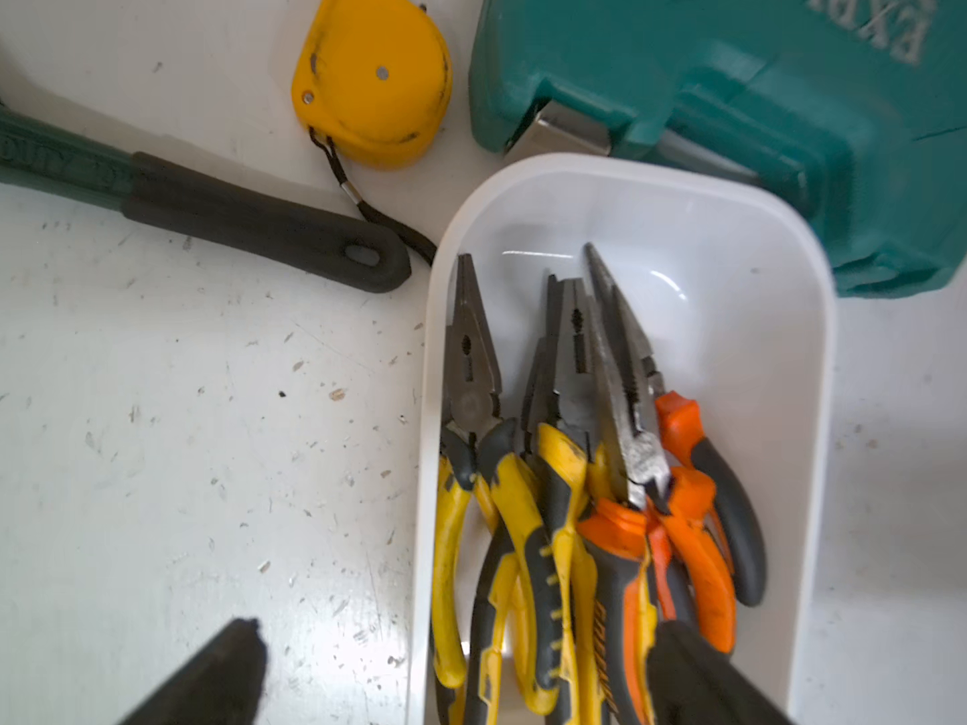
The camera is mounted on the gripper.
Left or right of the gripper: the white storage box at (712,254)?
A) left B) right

B

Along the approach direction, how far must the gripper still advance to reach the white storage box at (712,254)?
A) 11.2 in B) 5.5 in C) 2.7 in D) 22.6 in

B

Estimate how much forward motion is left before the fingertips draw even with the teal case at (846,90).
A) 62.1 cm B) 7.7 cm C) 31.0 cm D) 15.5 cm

D

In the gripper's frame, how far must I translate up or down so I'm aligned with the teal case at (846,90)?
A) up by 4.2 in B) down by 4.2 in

A

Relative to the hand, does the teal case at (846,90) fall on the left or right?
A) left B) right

B

